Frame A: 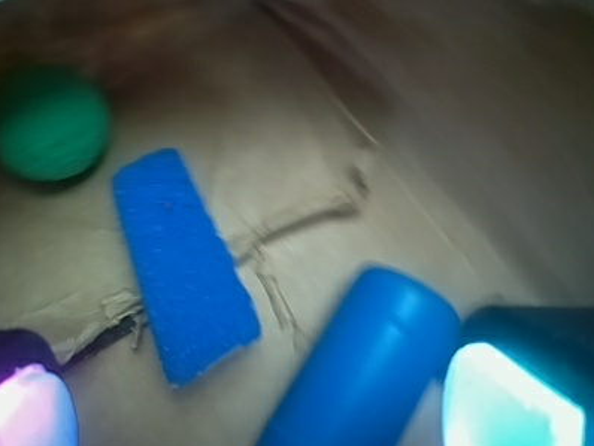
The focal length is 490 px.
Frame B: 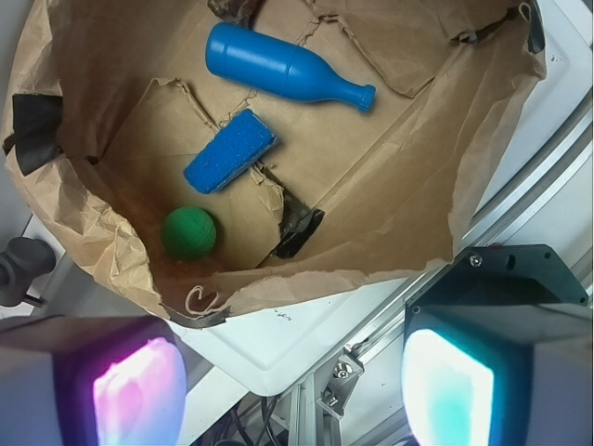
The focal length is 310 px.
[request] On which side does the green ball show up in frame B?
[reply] left
